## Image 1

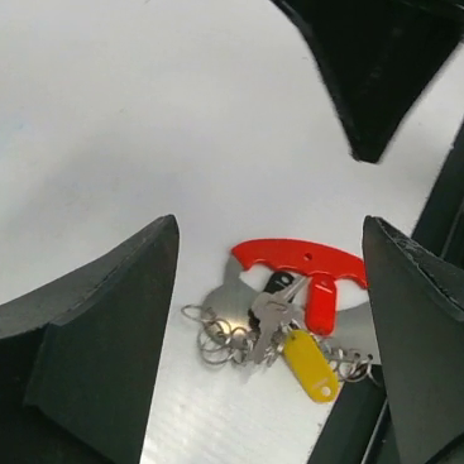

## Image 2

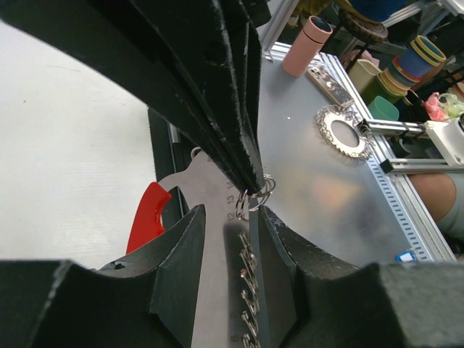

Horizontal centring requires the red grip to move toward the right.
